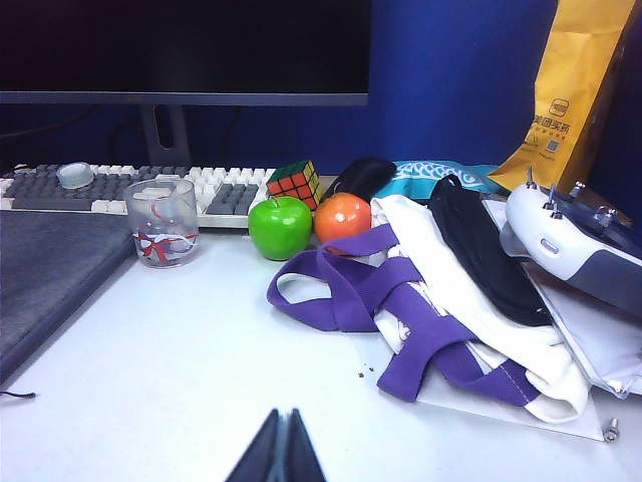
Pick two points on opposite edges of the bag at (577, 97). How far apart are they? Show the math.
Real size ~ 10.3 cm
Edges: (535, 80), (607, 109)
Apparent size = sqrt((607 - 535)**2 + (109 - 80)**2) = 78 px
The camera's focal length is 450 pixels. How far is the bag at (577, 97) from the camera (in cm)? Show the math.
Depth = focal length * real size / apparent size = 450 * 10.3 / 78 = 59.4 cm
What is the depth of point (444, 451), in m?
0.317
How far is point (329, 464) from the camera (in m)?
0.308
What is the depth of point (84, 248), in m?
0.531
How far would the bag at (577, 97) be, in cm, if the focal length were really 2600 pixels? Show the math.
Depth = focal length * real size / apparent size = 2600 * 10.3 / 78 = 343.3 cm
